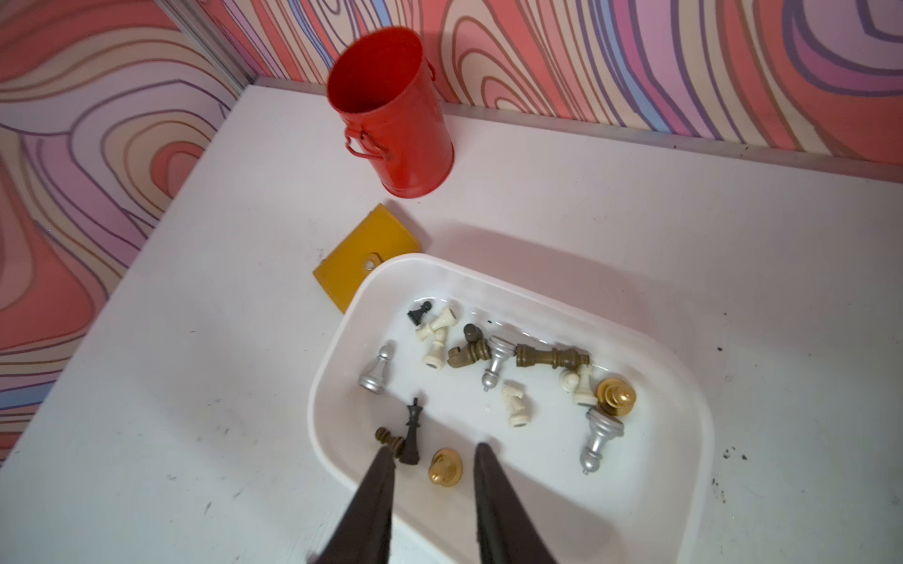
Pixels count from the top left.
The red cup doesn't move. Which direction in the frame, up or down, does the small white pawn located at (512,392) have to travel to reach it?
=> Up
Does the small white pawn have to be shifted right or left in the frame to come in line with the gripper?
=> Left
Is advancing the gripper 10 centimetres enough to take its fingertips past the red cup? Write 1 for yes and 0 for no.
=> 0
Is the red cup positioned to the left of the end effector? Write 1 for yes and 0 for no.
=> 1
